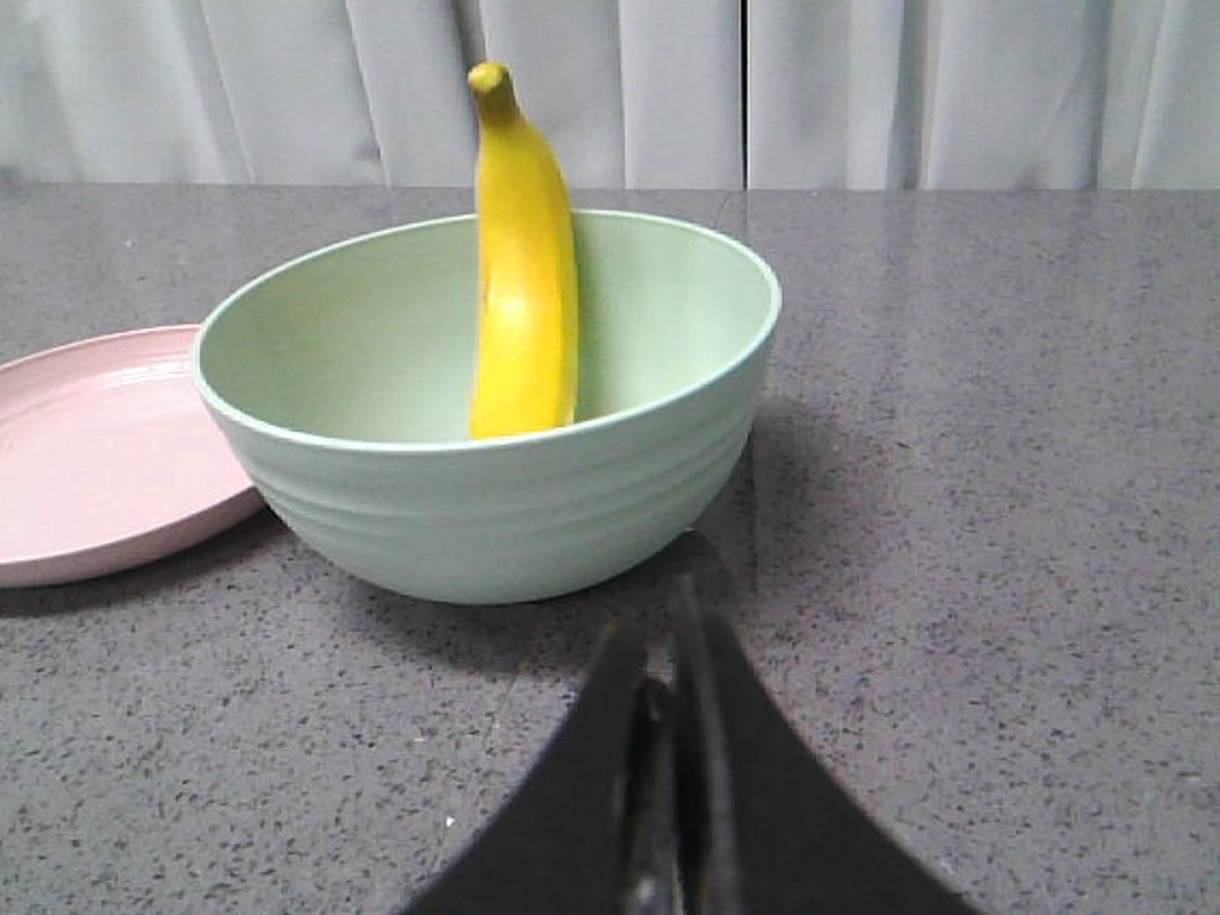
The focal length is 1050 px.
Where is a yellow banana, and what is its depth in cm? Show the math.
Pixel: (525, 265)
Edges: (478, 250), (575, 249)
Size in the image = √((575 − 478)² + (250 − 249)²) = 97 px
Real size ≈ 3.8 cm
Depth = focal length × real size / size in the image = 1050 × 3.8 / 97 = 41.1 cm
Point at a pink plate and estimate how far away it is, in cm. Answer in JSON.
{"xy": [76, 460], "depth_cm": 47.2}
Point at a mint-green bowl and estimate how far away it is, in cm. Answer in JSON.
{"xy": [495, 477], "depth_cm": 28.6}
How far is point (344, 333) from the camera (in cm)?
42.5
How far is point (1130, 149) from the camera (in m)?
0.721
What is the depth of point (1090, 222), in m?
0.681
